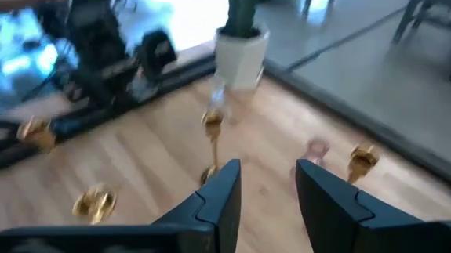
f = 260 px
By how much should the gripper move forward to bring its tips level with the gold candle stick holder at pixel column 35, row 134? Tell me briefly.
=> 18.4 centimetres in the pointing direction.
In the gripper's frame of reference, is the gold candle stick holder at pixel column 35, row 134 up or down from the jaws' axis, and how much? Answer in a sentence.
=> It's 5.6 centimetres down in the gripper's frame.
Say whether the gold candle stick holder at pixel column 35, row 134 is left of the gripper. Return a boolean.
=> true
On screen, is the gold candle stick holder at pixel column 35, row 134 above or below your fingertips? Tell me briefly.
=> In the 2D image, the gold candle stick holder at pixel column 35, row 134 is above the fingertips.
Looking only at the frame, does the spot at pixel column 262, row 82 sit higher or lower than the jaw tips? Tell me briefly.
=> In the frame, the spot at pixel column 262, row 82 appears higher than the jaw tips.
